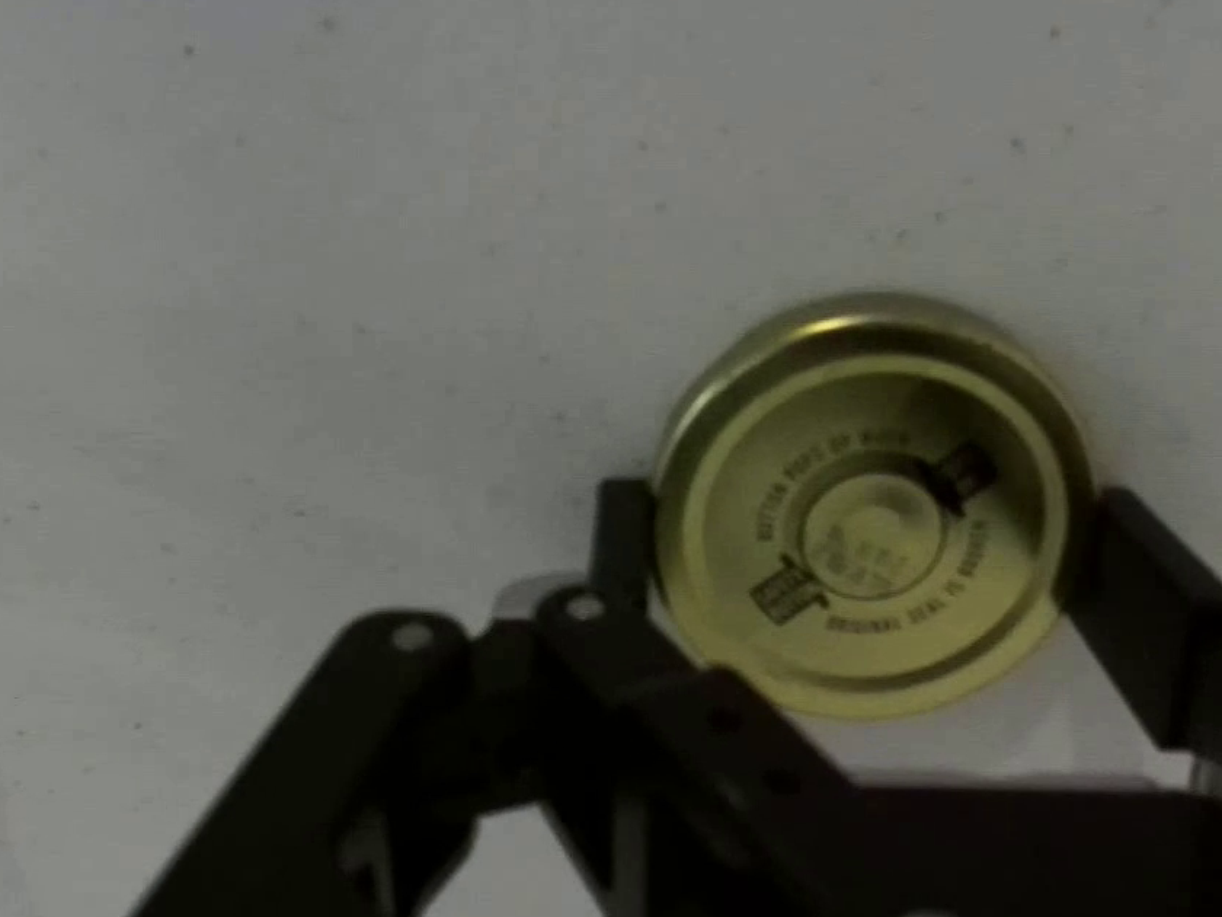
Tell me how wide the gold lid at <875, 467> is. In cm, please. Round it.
Approx. 6 centimetres.
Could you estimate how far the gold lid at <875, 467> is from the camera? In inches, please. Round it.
Approx. 6 inches.
